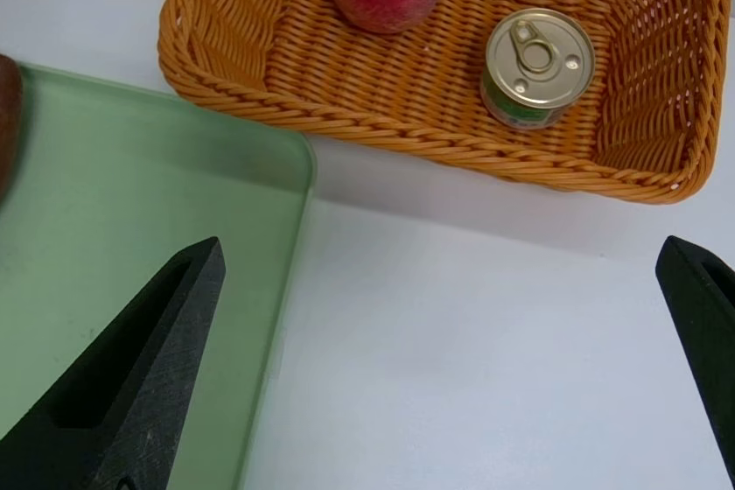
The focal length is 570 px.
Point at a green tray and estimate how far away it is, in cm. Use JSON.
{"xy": [150, 174], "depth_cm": 35.5}
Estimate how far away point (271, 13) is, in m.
0.367
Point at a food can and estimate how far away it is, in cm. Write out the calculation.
Location: (538, 72)
Opposite edges: (530, 128), (548, 9)
Size in the image = sqrt((548 - 530)**2 + (128 - 9)**2) = 120 px
True size ~ 7.3 cm
Depth = focal length * true size / size in the image = 570 * 7.3 / 120 = 34.7 cm
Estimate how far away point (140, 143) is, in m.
0.358
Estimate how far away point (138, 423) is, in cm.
7.8
